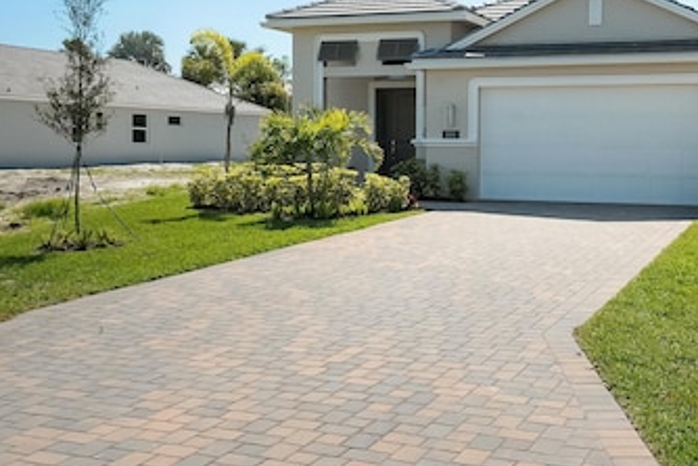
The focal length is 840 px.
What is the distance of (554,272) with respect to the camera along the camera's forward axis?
409 inches

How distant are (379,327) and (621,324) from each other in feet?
7.29

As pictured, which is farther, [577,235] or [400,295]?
[577,235]

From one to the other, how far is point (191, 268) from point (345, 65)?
13.7 m

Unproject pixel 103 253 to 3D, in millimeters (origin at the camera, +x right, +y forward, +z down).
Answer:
(-3555, 12763, 283)

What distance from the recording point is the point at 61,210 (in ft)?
60.4

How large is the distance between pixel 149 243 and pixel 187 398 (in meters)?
8.10

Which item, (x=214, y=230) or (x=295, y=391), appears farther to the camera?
(x=214, y=230)

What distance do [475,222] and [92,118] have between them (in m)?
6.88

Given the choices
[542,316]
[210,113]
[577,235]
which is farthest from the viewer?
[210,113]

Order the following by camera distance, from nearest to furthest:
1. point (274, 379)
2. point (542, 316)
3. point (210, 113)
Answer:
point (274, 379), point (542, 316), point (210, 113)

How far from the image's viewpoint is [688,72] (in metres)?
17.6

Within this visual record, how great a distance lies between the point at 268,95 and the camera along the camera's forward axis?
5041cm

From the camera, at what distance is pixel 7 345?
762 centimetres

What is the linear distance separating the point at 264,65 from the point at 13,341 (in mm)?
19835

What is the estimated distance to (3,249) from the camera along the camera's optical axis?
1345 cm

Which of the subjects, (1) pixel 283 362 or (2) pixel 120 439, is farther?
(1) pixel 283 362

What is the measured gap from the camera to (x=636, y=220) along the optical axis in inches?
612

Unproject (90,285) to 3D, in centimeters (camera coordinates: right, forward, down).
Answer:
(-300, 1028, 59)

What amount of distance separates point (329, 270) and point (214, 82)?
48872mm

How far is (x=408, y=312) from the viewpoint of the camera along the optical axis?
8430 millimetres

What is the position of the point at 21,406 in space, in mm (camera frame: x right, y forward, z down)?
(-2169, 5979, 1147)

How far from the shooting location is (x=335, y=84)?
24470 millimetres
